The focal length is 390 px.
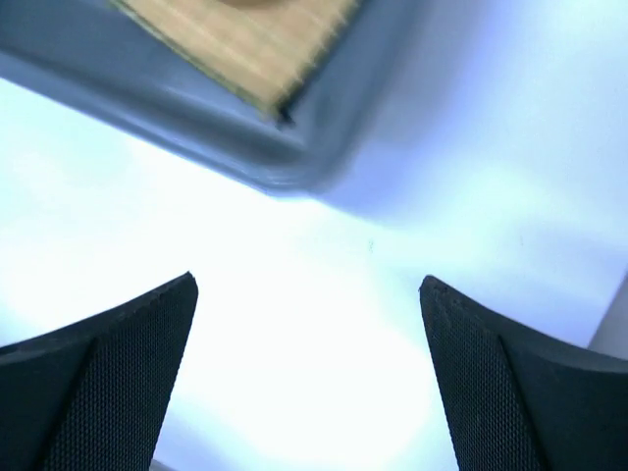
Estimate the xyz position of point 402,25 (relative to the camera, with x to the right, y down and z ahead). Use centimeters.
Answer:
(7.6, -19.7, 36.3)

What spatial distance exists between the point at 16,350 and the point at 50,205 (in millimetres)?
449

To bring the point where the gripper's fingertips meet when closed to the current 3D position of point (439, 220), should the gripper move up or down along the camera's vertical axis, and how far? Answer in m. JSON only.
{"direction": "up", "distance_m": 0.031}

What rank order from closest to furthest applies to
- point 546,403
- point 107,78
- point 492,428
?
point 546,403 → point 492,428 → point 107,78

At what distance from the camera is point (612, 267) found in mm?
364

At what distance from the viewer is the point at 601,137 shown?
357mm

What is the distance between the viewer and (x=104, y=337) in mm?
87

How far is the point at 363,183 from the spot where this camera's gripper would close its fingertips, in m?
0.256

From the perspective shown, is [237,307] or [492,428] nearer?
[492,428]

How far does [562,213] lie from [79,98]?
19.78 inches

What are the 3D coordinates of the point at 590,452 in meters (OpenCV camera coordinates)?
(0.041, 0.034, 0.059)

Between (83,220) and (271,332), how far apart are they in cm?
25.1

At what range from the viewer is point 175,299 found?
12.7 centimetres

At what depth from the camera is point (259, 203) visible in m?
0.408

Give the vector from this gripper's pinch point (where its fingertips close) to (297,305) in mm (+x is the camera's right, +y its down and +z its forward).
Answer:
(-21, 59, 262)

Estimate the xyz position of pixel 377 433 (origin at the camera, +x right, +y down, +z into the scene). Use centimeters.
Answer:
(5.8, 21.5, 41.0)

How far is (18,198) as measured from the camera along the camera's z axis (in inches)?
17.62

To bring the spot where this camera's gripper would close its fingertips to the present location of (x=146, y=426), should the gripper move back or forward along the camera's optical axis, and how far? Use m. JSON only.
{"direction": "back", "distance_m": 0.042}

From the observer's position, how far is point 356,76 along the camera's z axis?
36.6 centimetres

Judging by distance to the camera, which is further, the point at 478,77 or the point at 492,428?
the point at 478,77

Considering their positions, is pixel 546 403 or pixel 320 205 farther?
pixel 320 205

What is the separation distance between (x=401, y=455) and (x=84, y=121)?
50.6 cm

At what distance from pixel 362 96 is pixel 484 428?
1.079 feet

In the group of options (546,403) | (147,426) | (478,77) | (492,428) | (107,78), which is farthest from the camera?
(107,78)

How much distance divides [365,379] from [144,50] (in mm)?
417

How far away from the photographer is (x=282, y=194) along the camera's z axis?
40.2 cm

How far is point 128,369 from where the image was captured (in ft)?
0.318
